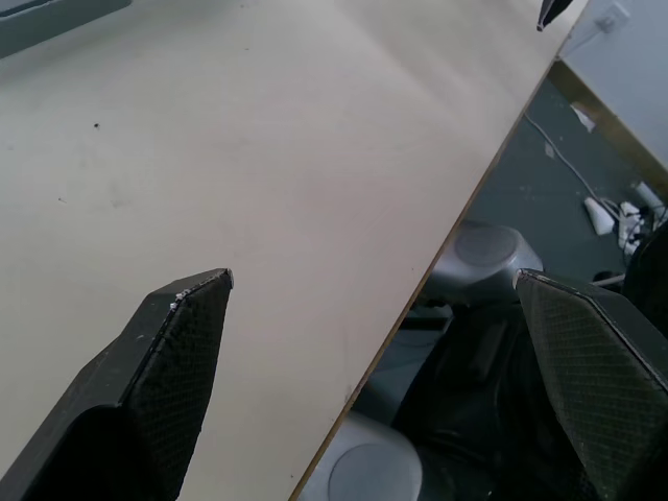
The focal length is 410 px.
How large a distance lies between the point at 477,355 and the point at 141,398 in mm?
345

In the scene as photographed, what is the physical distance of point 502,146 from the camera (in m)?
0.287

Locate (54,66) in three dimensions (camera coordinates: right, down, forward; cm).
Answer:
(-11.9, -7.8, 17.2)

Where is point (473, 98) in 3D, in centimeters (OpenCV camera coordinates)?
(10.1, -11.0, 29.6)

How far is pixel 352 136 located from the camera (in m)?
0.229

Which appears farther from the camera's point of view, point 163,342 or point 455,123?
point 455,123

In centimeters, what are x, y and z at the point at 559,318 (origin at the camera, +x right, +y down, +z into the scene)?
(4.5, 1.4, 8.2)

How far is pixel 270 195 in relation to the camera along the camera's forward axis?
0.619ft

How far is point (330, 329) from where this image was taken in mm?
172

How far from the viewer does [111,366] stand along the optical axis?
0.061 m

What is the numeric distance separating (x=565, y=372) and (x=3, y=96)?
210mm

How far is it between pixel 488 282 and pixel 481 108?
0.186 metres

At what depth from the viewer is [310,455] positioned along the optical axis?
14.1 centimetres

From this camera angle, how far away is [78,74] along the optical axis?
0.176m

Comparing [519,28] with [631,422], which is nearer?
[631,422]

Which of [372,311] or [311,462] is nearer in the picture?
[311,462]

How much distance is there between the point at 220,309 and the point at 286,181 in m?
0.112

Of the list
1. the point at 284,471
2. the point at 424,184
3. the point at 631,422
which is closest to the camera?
the point at 631,422

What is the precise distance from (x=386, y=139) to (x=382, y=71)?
0.058 meters

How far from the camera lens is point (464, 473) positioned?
30.6 cm

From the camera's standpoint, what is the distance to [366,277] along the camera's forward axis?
7.59 inches

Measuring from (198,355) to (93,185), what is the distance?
112mm

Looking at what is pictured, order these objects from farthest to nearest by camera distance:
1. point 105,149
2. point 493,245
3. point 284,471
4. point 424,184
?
point 493,245
point 424,184
point 105,149
point 284,471
